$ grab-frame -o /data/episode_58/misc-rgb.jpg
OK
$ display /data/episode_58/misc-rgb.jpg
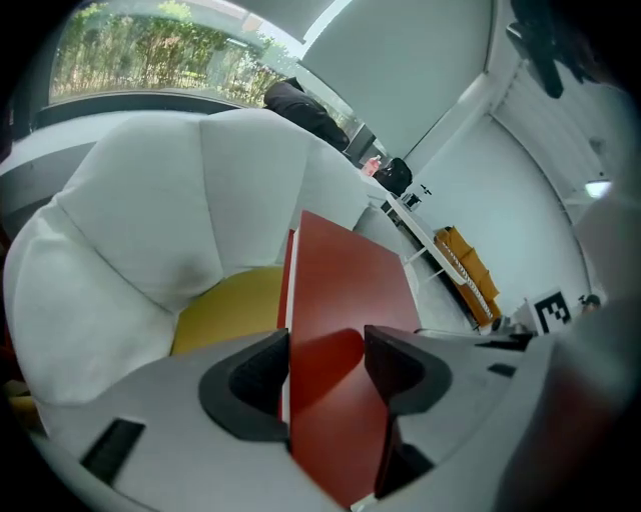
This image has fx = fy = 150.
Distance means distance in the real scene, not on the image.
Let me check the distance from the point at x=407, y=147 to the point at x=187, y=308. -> That's roughly 206.1 cm.
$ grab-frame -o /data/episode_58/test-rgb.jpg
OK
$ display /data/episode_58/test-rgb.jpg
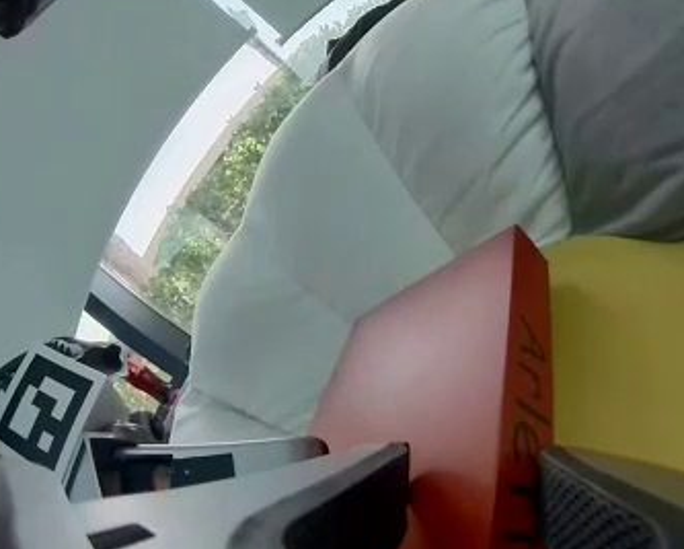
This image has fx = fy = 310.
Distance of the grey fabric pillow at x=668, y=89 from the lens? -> The depth is 9.5 cm.
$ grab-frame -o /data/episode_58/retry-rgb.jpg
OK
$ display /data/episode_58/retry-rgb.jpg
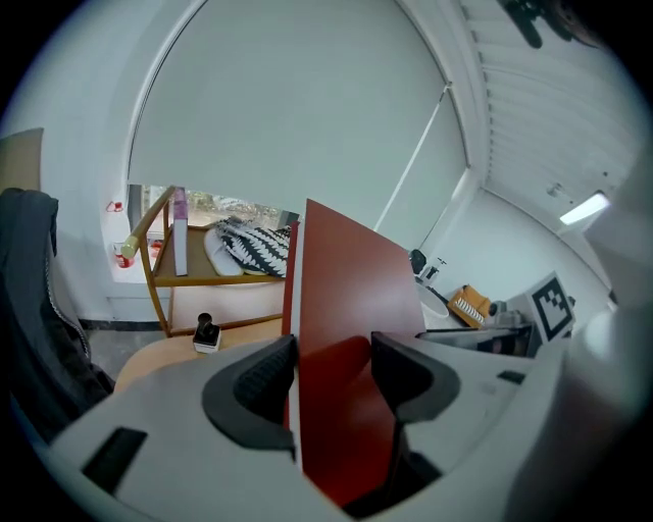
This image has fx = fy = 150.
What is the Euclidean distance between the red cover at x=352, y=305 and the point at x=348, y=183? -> Looks like 103.9 cm.
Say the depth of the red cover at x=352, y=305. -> 12.0 cm, roughly.
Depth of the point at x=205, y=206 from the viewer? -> Depth: 77.3 cm.
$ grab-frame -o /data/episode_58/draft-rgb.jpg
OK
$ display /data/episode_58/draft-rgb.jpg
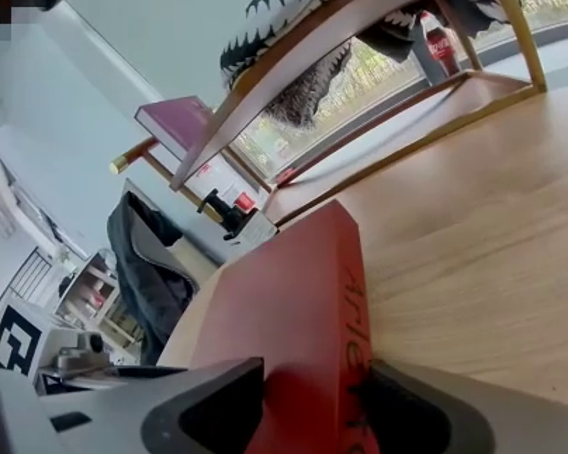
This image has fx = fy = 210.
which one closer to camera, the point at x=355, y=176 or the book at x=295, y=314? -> the book at x=295, y=314
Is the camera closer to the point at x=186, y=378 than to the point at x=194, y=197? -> Yes.
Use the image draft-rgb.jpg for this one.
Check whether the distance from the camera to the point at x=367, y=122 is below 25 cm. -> No.
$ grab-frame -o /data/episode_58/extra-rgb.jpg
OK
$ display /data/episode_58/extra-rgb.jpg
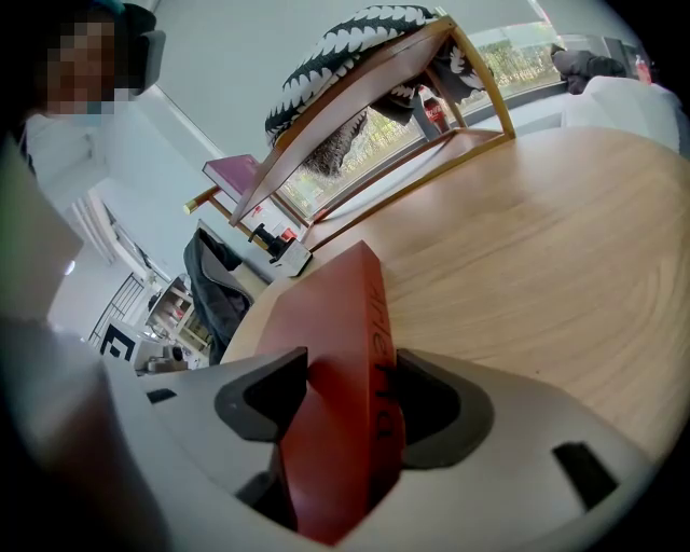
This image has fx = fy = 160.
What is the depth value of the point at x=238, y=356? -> Looks like 30.6 cm.
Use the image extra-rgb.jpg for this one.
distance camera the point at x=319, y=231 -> Maybe 57.1 cm.
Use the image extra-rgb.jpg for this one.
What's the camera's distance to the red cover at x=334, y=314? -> Estimated at 11.4 cm.
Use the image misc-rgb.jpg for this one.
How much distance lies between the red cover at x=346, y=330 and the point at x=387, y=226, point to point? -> It's about 42.1 cm.
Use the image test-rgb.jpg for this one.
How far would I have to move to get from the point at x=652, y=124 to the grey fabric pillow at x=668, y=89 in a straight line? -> Somewhere around 2.4 cm.
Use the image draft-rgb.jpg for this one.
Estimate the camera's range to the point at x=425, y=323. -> It's about 10.3 cm away.
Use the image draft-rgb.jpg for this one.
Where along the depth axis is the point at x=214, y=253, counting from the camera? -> About 118.9 cm.
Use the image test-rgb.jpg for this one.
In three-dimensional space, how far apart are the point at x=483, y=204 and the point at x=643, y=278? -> That's roughly 16.6 cm.
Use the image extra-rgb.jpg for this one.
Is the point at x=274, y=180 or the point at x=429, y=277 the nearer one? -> That's the point at x=429, y=277.
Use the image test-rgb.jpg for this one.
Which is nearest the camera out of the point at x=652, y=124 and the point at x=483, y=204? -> The point at x=652, y=124, by the look of it.
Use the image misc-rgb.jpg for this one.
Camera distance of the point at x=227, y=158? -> 20.9 cm.
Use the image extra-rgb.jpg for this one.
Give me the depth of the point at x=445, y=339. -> The camera is 9.3 cm from the point at x=445, y=339.
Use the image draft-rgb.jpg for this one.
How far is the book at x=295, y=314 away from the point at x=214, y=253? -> Best guess: 115.9 cm.
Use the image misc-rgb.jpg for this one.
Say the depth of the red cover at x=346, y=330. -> 9.4 cm from the camera.
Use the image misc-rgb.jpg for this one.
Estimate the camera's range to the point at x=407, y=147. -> The camera is 133.1 cm from the point at x=407, y=147.
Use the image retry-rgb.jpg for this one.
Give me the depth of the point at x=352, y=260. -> Depth: 13.4 cm.
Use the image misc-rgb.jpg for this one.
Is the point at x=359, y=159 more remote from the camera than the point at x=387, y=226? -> Yes.
